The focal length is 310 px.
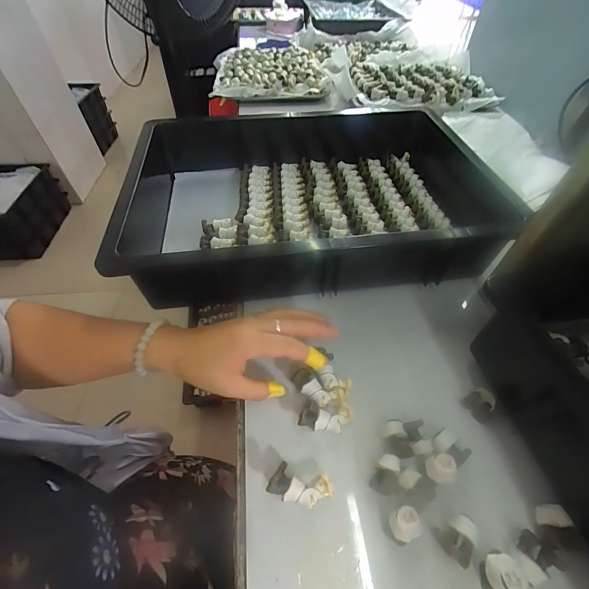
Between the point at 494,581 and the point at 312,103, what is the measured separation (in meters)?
0.863

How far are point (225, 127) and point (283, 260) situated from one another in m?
0.302

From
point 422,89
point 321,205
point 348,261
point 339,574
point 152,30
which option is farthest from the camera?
point 152,30

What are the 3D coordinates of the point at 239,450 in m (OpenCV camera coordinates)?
(-0.049, 0.139, 0.275)

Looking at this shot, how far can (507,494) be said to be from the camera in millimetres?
244

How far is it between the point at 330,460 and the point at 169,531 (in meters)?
0.194

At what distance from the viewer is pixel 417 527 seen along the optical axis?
8.61 inches

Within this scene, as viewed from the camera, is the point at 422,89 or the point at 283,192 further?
the point at 422,89

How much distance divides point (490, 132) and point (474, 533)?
2.333 feet

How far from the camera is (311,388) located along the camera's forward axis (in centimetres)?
28.3

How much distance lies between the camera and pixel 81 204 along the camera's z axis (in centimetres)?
196.9

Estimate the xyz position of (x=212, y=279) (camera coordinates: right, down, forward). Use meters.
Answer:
(-0.081, -0.015, 0.301)

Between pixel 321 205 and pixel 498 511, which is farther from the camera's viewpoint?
pixel 321 205

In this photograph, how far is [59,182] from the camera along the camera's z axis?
1.830 meters

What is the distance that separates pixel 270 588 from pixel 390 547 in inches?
3.56

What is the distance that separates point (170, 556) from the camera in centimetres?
29.4

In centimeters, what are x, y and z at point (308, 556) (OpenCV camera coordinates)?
(1.0, 19.3, 22.6)

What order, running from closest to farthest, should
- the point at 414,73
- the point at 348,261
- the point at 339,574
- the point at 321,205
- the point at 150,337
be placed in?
the point at 339,574, the point at 150,337, the point at 348,261, the point at 321,205, the point at 414,73

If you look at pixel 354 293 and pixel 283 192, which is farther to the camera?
pixel 283 192

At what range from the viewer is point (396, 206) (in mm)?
450

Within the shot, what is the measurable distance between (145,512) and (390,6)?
1797mm

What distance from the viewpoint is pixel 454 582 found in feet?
0.708

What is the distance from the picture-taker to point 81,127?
2046mm
